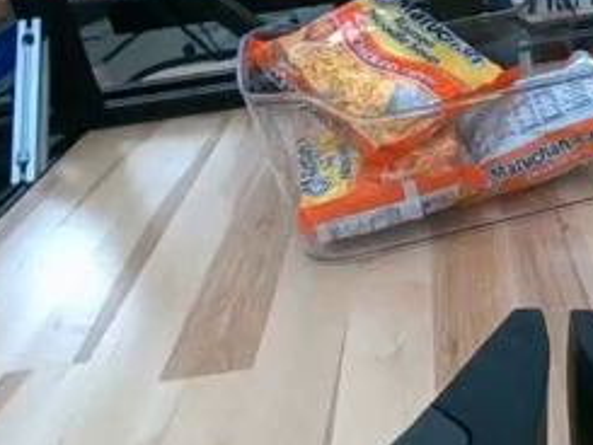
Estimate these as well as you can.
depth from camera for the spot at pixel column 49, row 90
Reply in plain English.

76.6 centimetres from the camera.

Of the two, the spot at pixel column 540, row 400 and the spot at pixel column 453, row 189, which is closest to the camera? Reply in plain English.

It's the spot at pixel column 540, row 400.

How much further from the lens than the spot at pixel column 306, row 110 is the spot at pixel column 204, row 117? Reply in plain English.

The spot at pixel column 204, row 117 sits 27.1 centimetres further back.

